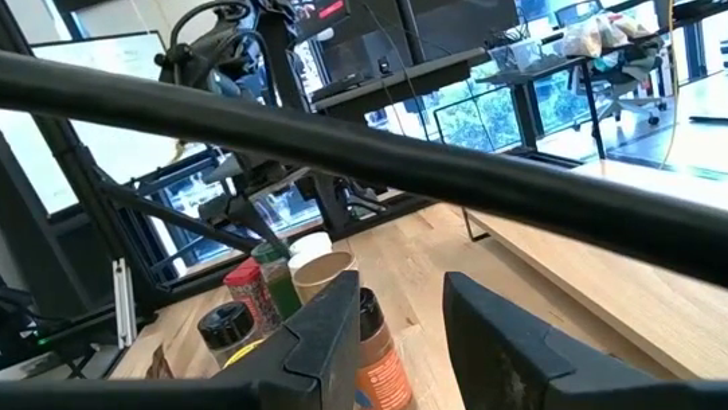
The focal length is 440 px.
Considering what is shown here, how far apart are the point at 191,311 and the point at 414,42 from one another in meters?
1.265

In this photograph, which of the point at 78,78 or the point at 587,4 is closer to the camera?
the point at 78,78

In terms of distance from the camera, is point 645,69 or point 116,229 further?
point 645,69

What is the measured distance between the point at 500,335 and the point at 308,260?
0.350m

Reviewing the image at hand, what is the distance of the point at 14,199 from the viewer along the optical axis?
225.2cm

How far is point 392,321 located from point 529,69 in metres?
2.257

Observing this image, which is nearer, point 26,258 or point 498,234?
point 498,234

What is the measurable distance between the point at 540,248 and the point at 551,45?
2.289m

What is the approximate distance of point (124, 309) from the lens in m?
0.697

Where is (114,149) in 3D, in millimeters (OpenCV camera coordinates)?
(-1549, -341, 2687)

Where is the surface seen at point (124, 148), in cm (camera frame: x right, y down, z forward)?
(-150.1, -35.2, 270.7)

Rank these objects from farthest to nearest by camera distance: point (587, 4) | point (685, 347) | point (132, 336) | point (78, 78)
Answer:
point (587, 4) > point (132, 336) > point (685, 347) > point (78, 78)

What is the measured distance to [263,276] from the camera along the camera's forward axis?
1.504 feet

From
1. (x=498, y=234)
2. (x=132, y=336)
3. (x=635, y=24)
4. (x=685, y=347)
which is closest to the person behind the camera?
(x=685, y=347)

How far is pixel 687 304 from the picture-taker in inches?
10.87

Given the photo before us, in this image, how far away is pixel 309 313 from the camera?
0.260ft

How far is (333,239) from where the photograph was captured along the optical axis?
29.90 inches

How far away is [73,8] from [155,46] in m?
0.490

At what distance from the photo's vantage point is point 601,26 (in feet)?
7.208

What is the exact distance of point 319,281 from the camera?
36.0 centimetres

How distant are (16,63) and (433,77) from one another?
3.819 feet

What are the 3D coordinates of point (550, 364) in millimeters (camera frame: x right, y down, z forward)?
(26, 23, 61)

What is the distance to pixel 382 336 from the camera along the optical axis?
1.010 feet
